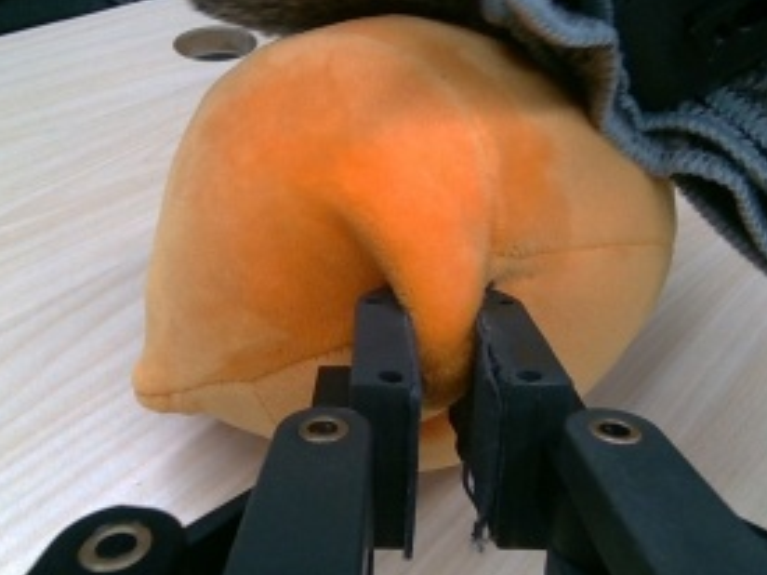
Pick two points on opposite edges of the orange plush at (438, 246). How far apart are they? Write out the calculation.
Actual size ≈ 10.0 cm
Opposite edges: (168, 190), (660, 292)
Apparent size = √((660 - 168)² + (292 - 190)²) = 502 px
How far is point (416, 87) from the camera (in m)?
0.091
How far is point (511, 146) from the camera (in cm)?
9.6
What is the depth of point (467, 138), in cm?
9.1
